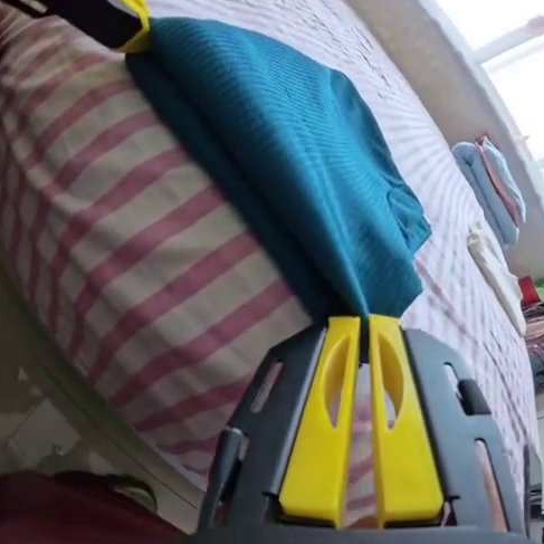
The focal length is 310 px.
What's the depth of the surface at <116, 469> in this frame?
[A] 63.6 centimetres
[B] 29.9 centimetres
[A] 63.6 centimetres
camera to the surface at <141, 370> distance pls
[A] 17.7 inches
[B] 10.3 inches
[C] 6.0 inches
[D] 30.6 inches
[B] 10.3 inches
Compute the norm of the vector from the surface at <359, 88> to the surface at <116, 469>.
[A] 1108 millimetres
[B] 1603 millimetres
[A] 1108 millimetres
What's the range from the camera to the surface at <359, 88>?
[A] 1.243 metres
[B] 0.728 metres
[B] 0.728 metres
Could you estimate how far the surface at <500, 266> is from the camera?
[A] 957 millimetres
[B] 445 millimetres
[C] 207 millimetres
[A] 957 millimetres
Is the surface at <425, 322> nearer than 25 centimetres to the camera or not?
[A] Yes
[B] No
[B] No
